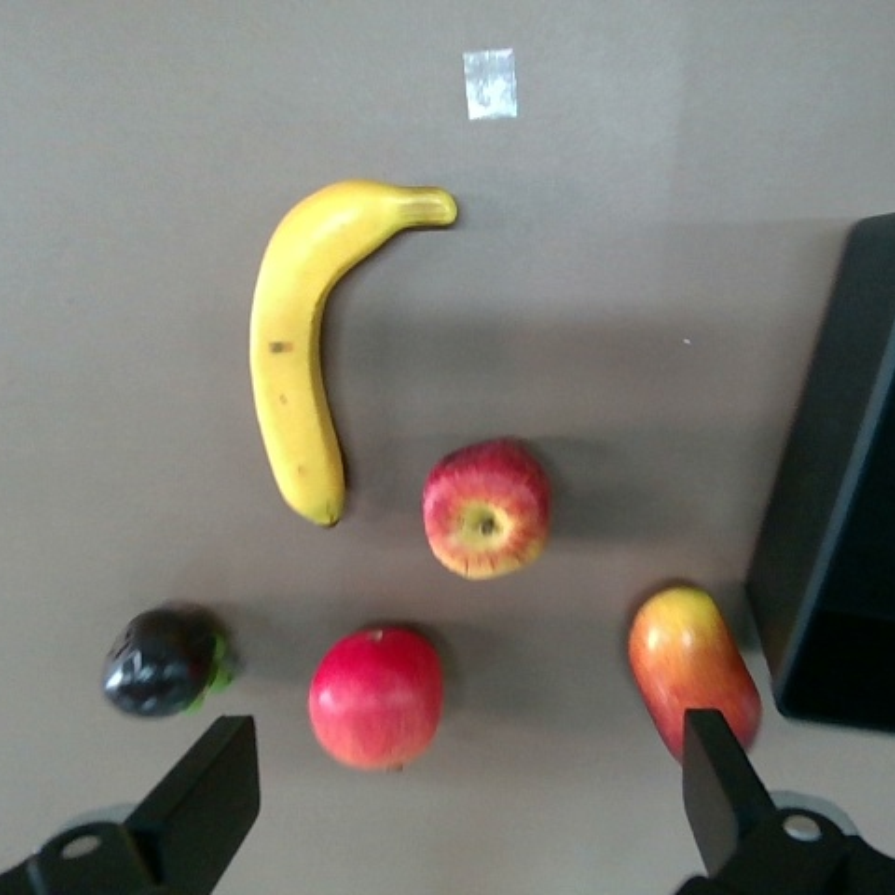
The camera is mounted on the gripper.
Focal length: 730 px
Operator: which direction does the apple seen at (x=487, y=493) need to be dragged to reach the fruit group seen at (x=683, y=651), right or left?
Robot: right
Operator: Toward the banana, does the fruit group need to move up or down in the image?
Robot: up
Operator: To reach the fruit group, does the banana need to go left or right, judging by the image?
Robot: right
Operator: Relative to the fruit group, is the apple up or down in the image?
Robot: up
